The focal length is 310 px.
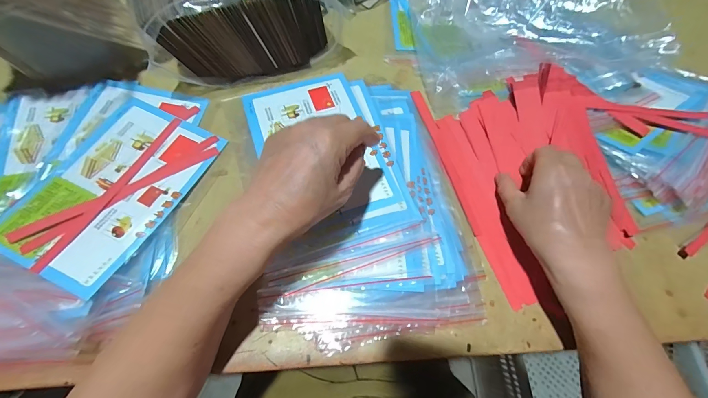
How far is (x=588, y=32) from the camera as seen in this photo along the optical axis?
1.263 feet

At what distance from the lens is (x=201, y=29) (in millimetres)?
346

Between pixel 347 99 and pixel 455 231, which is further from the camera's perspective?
pixel 347 99

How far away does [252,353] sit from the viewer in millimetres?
298

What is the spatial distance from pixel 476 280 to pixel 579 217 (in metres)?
0.11

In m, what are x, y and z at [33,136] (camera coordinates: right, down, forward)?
(-0.389, -0.075, 0.380)

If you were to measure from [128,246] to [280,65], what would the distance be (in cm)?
28.5

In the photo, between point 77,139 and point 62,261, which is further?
point 77,139

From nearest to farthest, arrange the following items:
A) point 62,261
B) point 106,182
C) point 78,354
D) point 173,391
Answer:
point 173,391
point 78,354
point 62,261
point 106,182

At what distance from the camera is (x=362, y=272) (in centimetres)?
32.0

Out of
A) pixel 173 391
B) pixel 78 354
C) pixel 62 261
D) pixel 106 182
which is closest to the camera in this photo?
pixel 173 391

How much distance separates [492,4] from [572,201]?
302 mm

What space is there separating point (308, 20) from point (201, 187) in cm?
25.2

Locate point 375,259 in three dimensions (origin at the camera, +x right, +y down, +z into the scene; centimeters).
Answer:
(2.3, 6.3, 32.6)

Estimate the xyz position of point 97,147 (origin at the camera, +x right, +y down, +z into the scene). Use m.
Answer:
(-0.306, -0.061, 0.374)

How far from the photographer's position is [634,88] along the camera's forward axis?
416mm

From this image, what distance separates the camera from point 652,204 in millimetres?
372

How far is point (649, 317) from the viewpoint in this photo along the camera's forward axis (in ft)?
1.06

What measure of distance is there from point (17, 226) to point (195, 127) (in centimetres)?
20.4

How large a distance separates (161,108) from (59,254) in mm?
201

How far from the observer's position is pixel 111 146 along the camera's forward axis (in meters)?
0.38

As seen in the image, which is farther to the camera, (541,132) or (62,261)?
(541,132)

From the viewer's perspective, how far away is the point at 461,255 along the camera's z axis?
33.5cm
